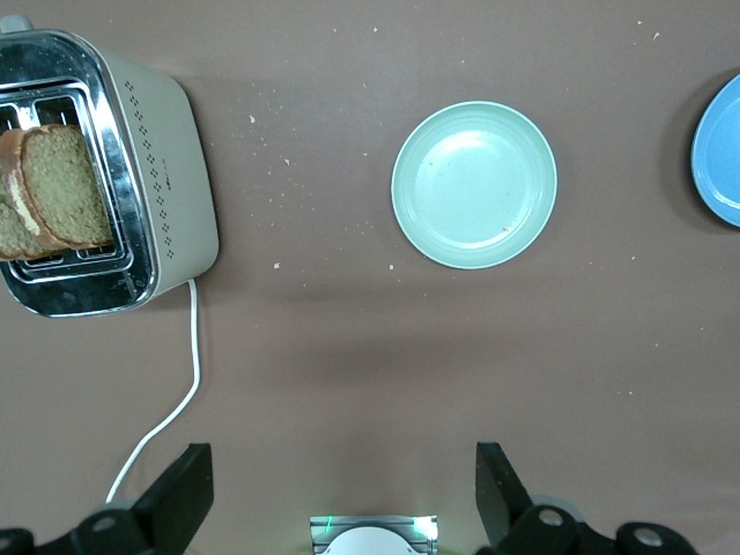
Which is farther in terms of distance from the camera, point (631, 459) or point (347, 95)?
point (631, 459)

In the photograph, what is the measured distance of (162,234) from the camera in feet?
1.41

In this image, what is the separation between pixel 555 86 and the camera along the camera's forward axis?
53.0 cm

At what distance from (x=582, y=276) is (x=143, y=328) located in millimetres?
597

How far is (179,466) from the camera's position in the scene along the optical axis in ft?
0.43

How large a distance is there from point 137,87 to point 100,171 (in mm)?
94

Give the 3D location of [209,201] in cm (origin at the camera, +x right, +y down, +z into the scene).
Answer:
(-20.2, -9.9, 55.0)

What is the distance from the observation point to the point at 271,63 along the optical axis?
1.751ft

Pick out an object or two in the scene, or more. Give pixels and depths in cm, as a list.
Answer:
- bread (53, 191): 37.3 cm

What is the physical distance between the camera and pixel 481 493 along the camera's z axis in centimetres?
13.9

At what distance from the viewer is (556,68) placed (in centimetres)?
52.5

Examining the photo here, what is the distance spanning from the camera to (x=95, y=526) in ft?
0.33

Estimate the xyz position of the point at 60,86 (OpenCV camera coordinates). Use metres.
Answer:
(-0.266, -0.167, 0.377)

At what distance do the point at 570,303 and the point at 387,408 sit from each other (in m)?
0.29

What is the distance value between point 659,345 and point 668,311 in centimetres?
4.8

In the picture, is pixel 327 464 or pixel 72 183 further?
pixel 327 464

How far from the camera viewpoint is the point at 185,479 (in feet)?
0.42

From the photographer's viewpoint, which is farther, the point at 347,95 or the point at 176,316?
the point at 176,316
